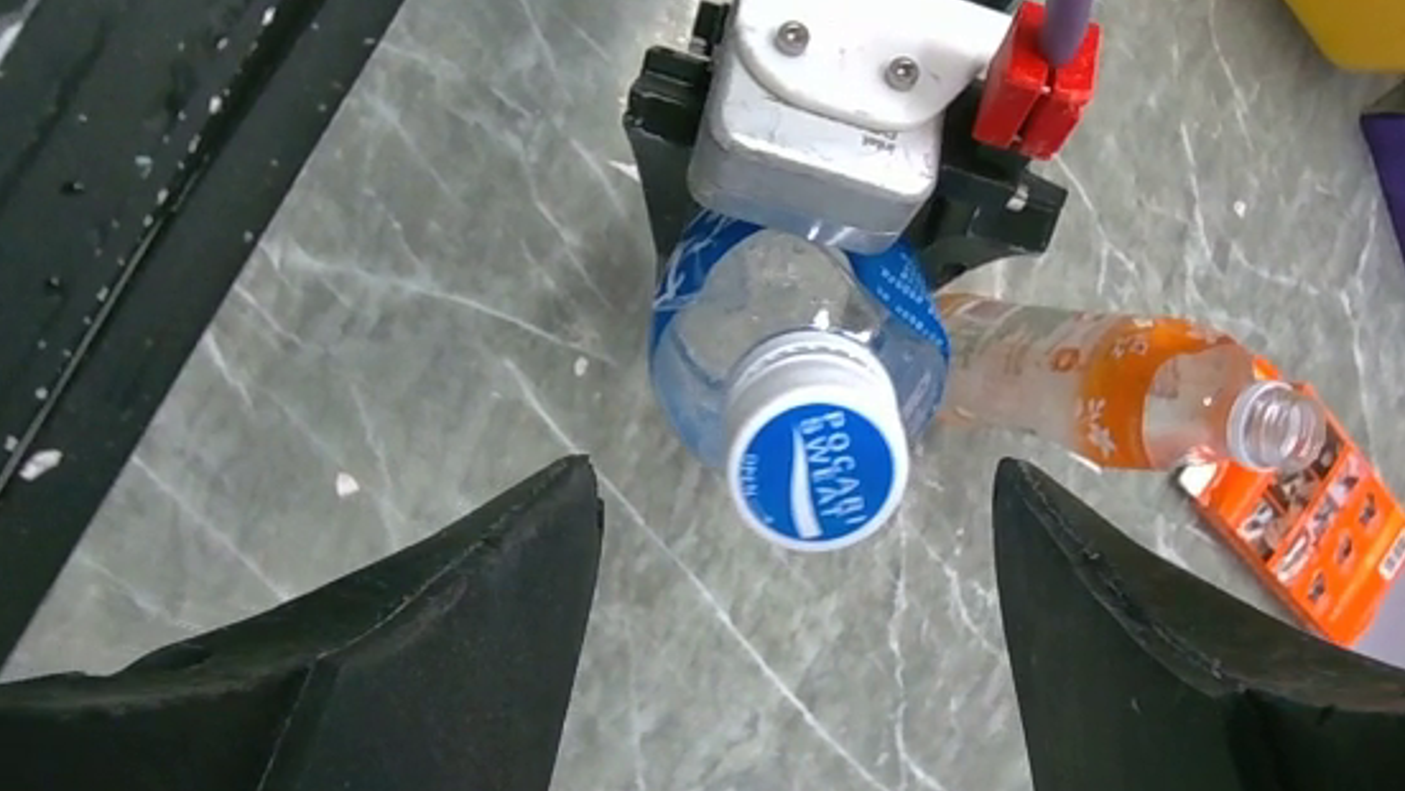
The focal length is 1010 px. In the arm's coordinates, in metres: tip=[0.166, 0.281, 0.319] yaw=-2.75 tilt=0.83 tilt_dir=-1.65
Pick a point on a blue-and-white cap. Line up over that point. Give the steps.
Blue-and-white cap: pixel (812, 417)
Where the gripper would land: (763, 465)
Gap right in the image ≈ 0.007 m
Gap up in the image ≈ 0.008 m
Image right, in the arm's axes = (cos(yaw), sin(yaw)) = (cos(-2.75), sin(-2.75)) = (-0.924, -0.382)
Image up, in the arm's axes = (-sin(yaw), cos(yaw)) = (0.382, -0.924)
Move = gap right · image right + gap up · image up = 0.007 · (-0.924, -0.382) + 0.008 · (0.382, -0.924) = (-0.003, -0.010) m
New position = tip + move = (0.166, 0.281) + (-0.003, -0.010) = (0.163, 0.271) m
Length of the move = √((-0.003)² + (-0.010)²) = 0.010 m
Lined up before the move (within 0.02 m)? 0.010 < 0.02, so yes
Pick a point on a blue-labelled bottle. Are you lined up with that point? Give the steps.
Blue-labelled bottle: pixel (799, 353)
Where the gripper would land: (763, 465)
Gap right in the image ≈ 0.009 m
Gap up in the image ≈ 0.017 m
Image right, in the arm's axes = (cos(yaw), sin(yaw)) = (cos(-2.75), sin(-2.75)) = (-0.924, -0.382)
Image up, in the arm's axes = (-sin(yaw), cos(yaw)) = (0.382, -0.924)
Move = gap right · image right + gap up · image up = 0.009 · (-0.924, -0.382) + 0.017 · (0.382, -0.924) = (-0.002, -0.019) m
New position = tip + move = (0.166, 0.281) + (-0.002, -0.019) = (0.164, 0.262) m
Length of the move = √((-0.002)² + (-0.019)²) = 0.019 m
Lined up (within 0.02 m)? 0.019 < 0.02, so yes
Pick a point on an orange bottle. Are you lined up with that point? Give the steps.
Orange bottle: pixel (1128, 391)
Where the gripper would land: (763, 465)
Gap right in the image ≈ 0.189 m
Gap up in the image ≈ -0.027 m (as if seen from straight overhead; perspective puts the point's pixel above the landing spot)
Image right, in the arm's axes = (cos(yaw), sin(yaw)) = (cos(-2.75), sin(-2.75)) = (-0.924, -0.382)
Image up, in the arm's axes = (-sin(yaw), cos(yaw)) = (0.382, -0.924)
Move = gap right · image right + gap up · image up = 0.189 · (-0.924, -0.382) + (-0.027) · (0.382, -0.924) = (-0.185, -0.047) m
New position = tip + move = (0.166, 0.281) + (-0.185, -0.047) = (-0.019, 0.234) m
Length of the move = √((-0.185)² + (-0.047)²) = 0.191 m
Lined up (within 0.02 m)? 0.191 ≥ 0.02, so no
